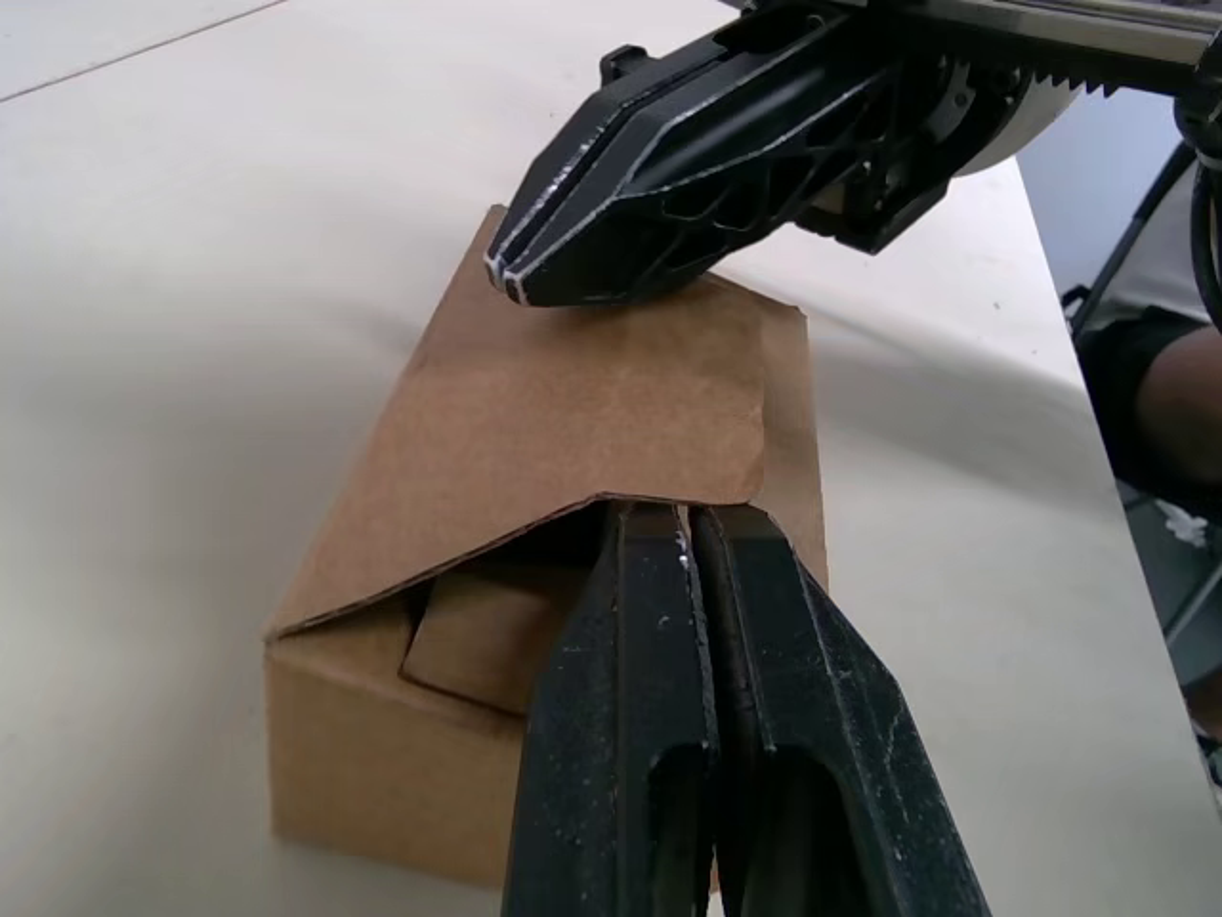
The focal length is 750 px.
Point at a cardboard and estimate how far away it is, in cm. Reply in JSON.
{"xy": [409, 635], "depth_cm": 9.0}
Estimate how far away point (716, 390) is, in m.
0.108
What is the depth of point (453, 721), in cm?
8.5
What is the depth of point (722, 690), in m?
0.064
